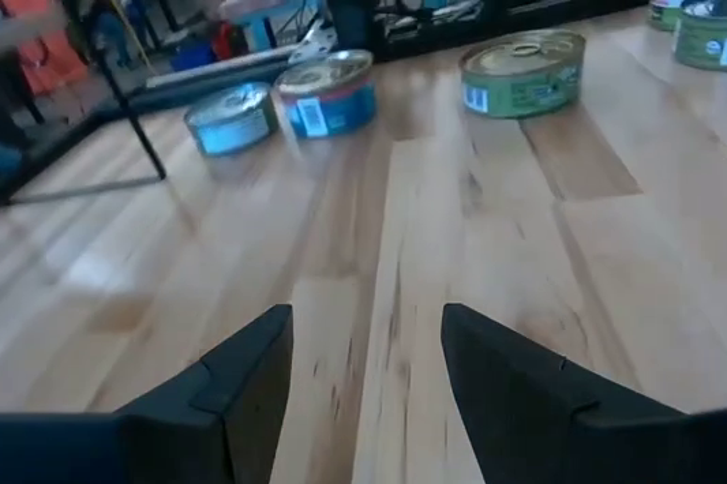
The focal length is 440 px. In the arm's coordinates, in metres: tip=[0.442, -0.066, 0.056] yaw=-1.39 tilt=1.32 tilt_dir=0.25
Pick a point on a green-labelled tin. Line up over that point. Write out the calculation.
Green-labelled tin: at (523, 68)
Where the gripper would land: (414, 463)
Offset right in the image ≈ 0.115 m
Offset up in the image ≈ 0.235 m
Image right, in the arm's axes = (cos(yaw), sin(yaw)) = (cos(-1.39), sin(-1.39)) = (0.180, -0.984)
Image up, in the arm's axes = (-sin(yaw), cos(yaw)) = (0.984, 0.180)
Move = offset right * image right + offset up * image up = 0.115 * (0.180, -0.984) + 0.235 * (0.984, 0.180) = (0.252, -0.071) m
Goal = tip + move = (0.442, -0.066) + (0.252, -0.071) = (0.694, -0.137) m
Distance to move = sqrt(0.252^2 + (-0.071)^2) = 0.262 m
Lined up before moving (within 0.02 m)? 0.262 >= 0.02, so no
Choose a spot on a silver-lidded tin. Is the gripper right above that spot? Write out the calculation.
Silver-lidded tin: at (231, 120)
Where the gripper would land: (414, 463)
Offset right in the image ≈ -0.109 m
Offset up in the image ≈ 0.298 m
Image right, in the arm's axes = (cos(yaw), sin(yaw)) = (cos(-1.39), sin(-1.39)) = (0.180, -0.984)
Image up, in the arm's axes = (-sin(yaw), cos(yaw)) = (0.984, 0.180)
Move = offset right * image right + offset up * image up = -0.109 * (0.180, -0.984) + 0.298 * (0.984, 0.180) = (0.274, 0.161) m
Goal = tip + move = (0.442, -0.066) + (0.274, 0.161) = (0.716, 0.095) m
Distance to move = sqrt(0.274^2 + 0.161^2) = 0.318 m
Lined up (within 0.02 m)? 0.318 >= 0.02, so no
